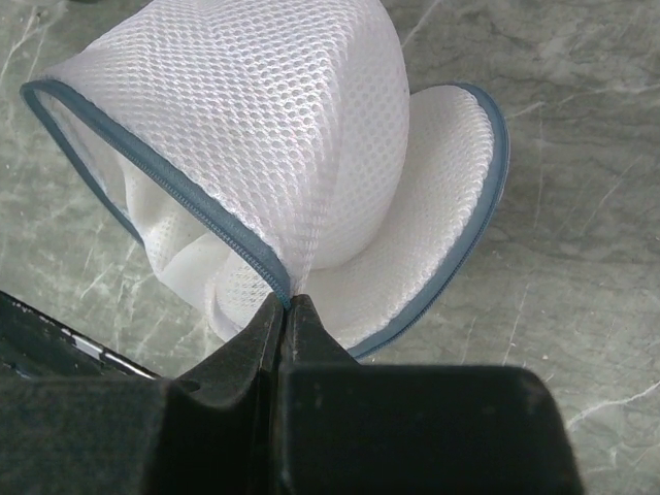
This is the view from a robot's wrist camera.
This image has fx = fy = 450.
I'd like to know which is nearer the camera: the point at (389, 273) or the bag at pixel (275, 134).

the bag at pixel (275, 134)

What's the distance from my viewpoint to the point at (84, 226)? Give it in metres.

0.364 m

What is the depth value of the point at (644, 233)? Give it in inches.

9.5 in

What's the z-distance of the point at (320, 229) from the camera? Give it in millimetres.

140 mm

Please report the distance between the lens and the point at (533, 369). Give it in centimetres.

26.5 cm

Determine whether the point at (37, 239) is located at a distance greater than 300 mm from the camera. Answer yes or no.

yes

